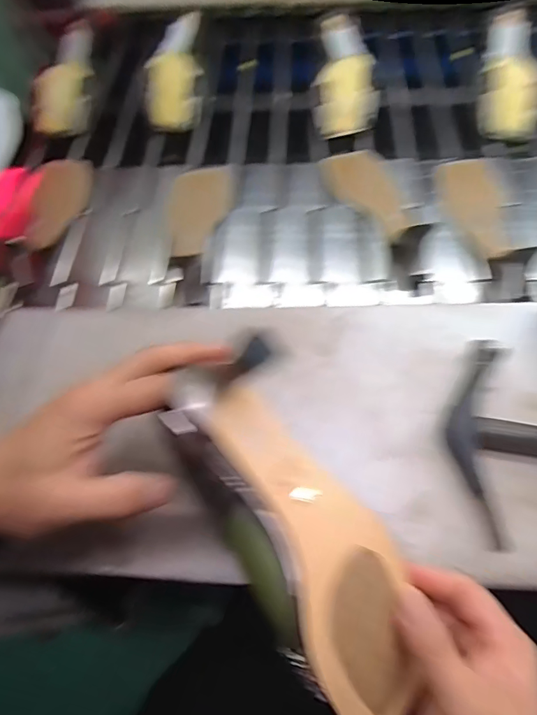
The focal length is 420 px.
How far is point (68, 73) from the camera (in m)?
0.637
